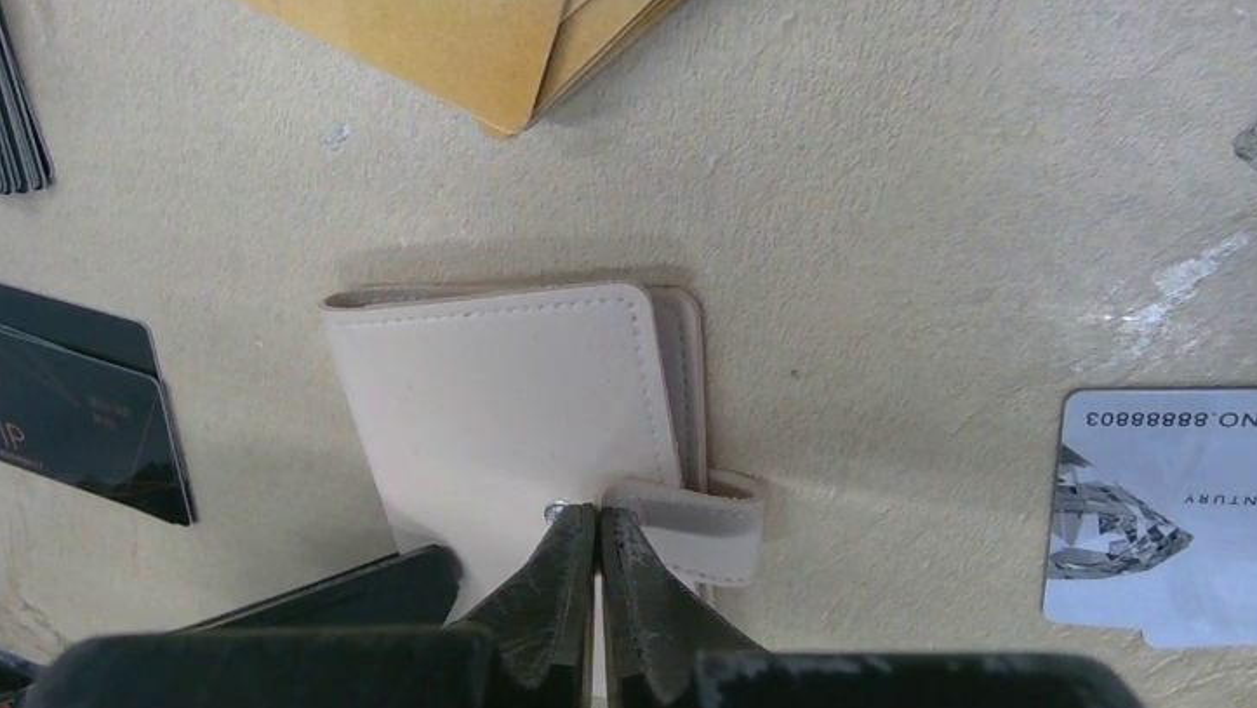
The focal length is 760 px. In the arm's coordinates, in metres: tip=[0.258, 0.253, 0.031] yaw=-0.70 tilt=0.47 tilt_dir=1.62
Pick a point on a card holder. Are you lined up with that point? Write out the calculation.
Card holder: at (527, 390)
Going straight down, the gripper lands at: (636, 468)
Error right in the image ≈ -0.019 m
Error up in the image ≈ 0.022 m
Image right, in the arm's axes = (cos(yaw), sin(yaw)) = (cos(-0.70), sin(-0.70)) = (0.765, -0.644)
Image up, in the arm's axes = (-sin(yaw), cos(yaw)) = (0.644, 0.765)
Move = error right · image right + error up · image up = -0.019 · (0.765, -0.644) + 0.022 · (0.644, 0.765) = (0.000, 0.029) m
New position = tip + move = (0.258, 0.253) + (0.000, 0.029) = (0.258, 0.282) m
Distance to move = √(0.000² + 0.029²) = 0.029 m
Lined up (within 0.02 m)? 0.029 ≥ 0.02, so no
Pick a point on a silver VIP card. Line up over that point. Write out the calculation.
Silver VIP card: at (1193, 498)
Going straight down, the gripper lands at: (636, 468)
Error right in the image ≈ 0.103 m
Error up in the image ≈ 0.015 m, after correcting for the viewing angle (in raw pixels, the point is below the landing spot)
Image right, in the arm's axes = (cos(yaw), sin(yaw)) = (cos(-0.70), sin(-0.70)) = (0.765, -0.644)
Image up, in the arm's axes = (-sin(yaw), cos(yaw)) = (0.644, 0.765)
Move = error right · image right + error up · image up = 0.103 · (0.765, -0.644) + 0.015 · (0.644, 0.765) = (0.088, -0.055) m
New position = tip + move = (0.258, 0.253) + (0.088, -0.055) = (0.346, 0.198) m
Distance to move = √(0.088² + (-0.055)²) = 0.104 m
Lined up before moving (within 0.02 m)? 0.104 ≥ 0.02, so no
